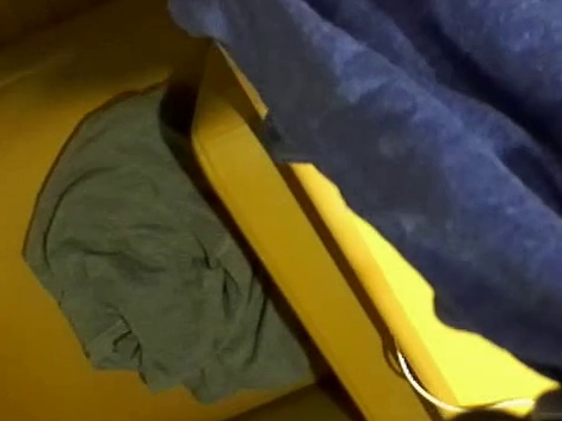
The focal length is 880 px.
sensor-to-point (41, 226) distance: 102.8cm
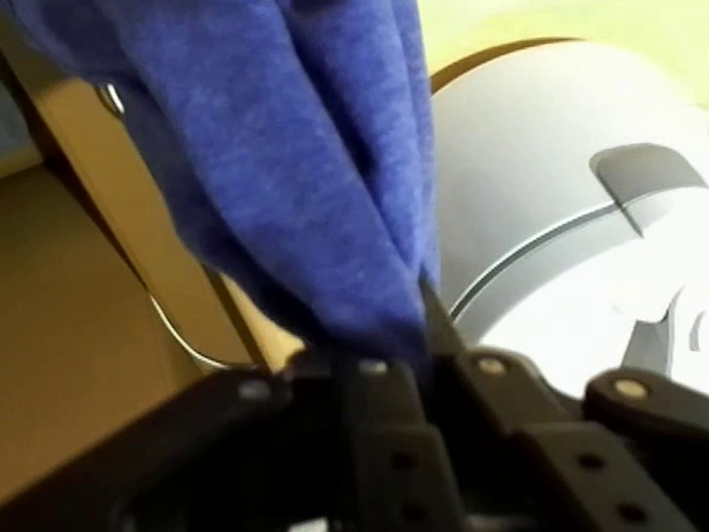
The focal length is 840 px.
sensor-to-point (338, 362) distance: 13.5cm
